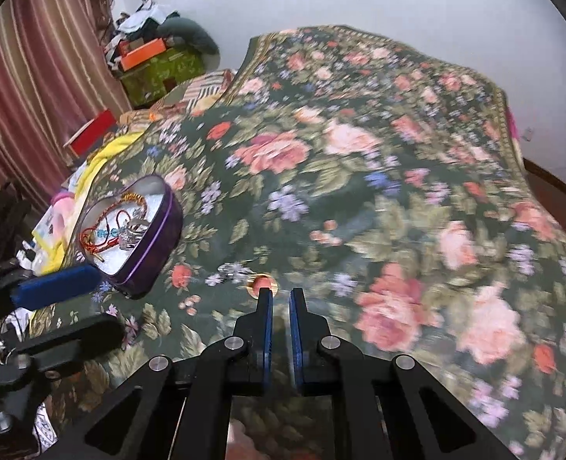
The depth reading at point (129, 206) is 17.9 centimetres.
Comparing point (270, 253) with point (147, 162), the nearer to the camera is point (270, 253).
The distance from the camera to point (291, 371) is 12.0 centimetres.
